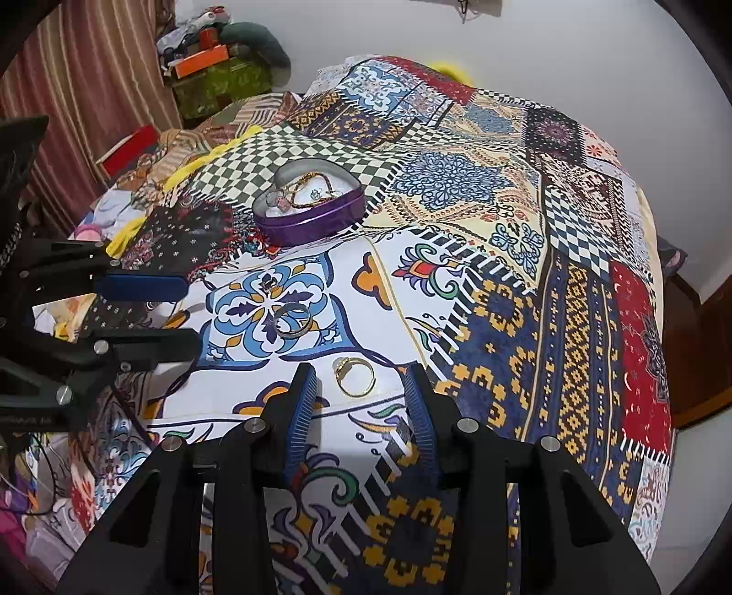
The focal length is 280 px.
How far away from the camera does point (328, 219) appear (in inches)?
9.34

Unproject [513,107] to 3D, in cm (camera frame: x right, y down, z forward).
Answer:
(40.2, -50.0, 51.0)

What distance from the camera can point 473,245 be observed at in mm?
194

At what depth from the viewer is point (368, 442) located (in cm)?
11.5

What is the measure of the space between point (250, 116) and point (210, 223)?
84.2 cm

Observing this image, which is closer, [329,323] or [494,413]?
[494,413]

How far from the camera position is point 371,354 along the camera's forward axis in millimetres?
143

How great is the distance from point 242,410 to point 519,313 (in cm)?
17.5

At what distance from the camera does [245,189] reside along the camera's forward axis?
0.962ft

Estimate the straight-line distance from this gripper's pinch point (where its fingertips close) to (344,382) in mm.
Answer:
9

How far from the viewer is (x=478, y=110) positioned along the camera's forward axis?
497mm

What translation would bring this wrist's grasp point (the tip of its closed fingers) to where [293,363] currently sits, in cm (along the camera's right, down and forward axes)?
(-3.4, -0.6, 1.1)

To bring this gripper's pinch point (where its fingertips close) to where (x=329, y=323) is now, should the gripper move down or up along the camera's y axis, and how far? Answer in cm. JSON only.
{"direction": "up", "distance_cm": 2.5}

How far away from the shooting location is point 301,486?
9.4 centimetres

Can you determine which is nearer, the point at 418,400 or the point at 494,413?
the point at 418,400

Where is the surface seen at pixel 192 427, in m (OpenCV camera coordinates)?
(-0.074, 0.056, 0.103)

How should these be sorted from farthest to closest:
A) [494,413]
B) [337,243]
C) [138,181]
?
[138,181] > [337,243] > [494,413]

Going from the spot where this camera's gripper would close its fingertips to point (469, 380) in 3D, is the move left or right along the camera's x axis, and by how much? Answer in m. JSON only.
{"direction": "right", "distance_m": 0.056}

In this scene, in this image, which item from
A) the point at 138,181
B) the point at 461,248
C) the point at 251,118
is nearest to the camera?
the point at 461,248

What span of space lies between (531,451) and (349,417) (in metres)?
0.081

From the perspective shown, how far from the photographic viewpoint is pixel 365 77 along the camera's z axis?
0.435 meters

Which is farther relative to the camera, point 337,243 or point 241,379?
point 337,243

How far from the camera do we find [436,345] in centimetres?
14.6

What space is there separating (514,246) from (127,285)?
0.268 m

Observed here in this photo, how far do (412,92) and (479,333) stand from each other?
0.541 metres

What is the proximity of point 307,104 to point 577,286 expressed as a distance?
55.0 centimetres

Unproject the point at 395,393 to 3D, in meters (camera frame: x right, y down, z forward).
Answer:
(0.018, 0.043, 0.130)
